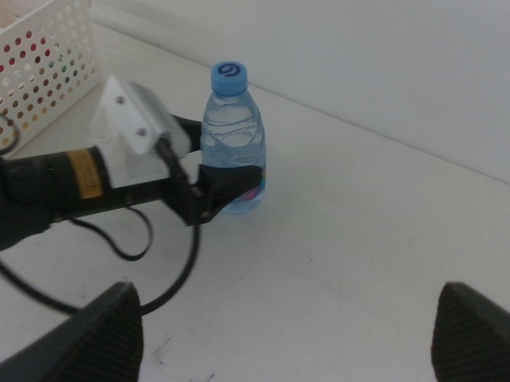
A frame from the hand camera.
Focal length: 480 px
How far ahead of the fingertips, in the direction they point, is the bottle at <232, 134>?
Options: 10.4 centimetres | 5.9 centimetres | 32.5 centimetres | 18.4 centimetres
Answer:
32.5 centimetres
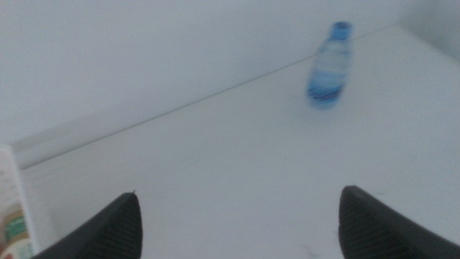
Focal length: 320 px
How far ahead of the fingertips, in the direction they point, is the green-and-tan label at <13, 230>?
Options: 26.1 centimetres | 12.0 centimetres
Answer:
26.1 centimetres
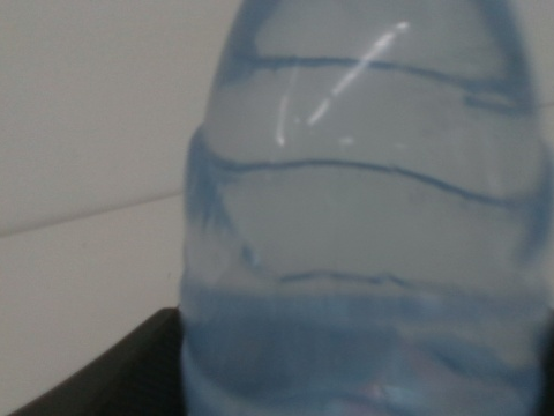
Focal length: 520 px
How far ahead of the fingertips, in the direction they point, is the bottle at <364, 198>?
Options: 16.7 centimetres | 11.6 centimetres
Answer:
16.7 centimetres
